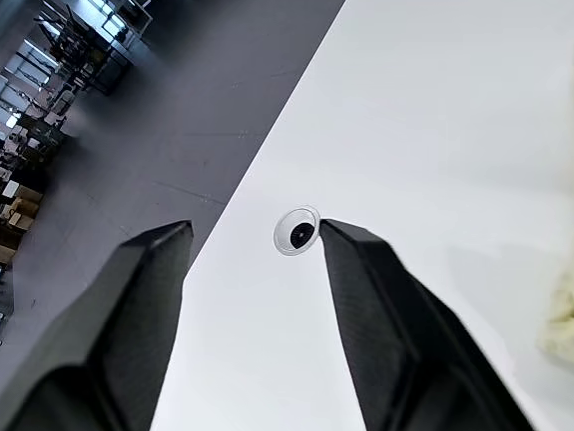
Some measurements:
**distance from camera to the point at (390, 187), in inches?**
The point at (390, 187) sits about 12.5 in away.

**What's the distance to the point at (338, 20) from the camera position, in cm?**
Roughly 56.0 cm.

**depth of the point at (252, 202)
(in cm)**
Roughly 43.7 cm.

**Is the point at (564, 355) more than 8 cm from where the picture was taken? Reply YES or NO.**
YES

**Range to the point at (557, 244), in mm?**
The camera is 210 mm from the point at (557, 244).

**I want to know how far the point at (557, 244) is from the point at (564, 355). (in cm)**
roughly 7.3 cm

